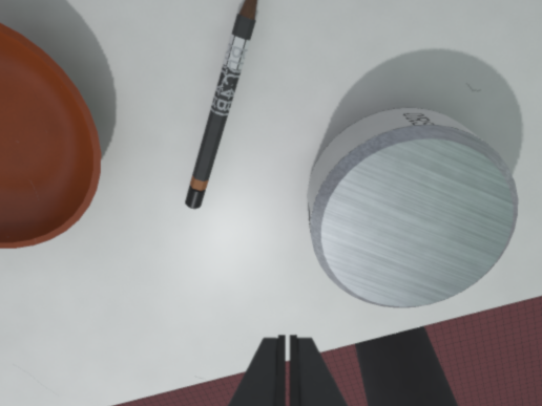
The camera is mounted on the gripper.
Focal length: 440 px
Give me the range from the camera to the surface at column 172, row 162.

20.1 centimetres

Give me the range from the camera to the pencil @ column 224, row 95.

18.0 centimetres

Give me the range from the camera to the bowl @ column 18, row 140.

19.4 centimetres

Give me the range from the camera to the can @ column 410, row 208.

17.0 centimetres

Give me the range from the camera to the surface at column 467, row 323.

126.7 centimetres

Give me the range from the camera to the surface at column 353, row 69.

18.1 centimetres

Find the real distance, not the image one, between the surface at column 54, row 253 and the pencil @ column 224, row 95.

12.0 centimetres

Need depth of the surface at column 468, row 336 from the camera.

128.8 centimetres

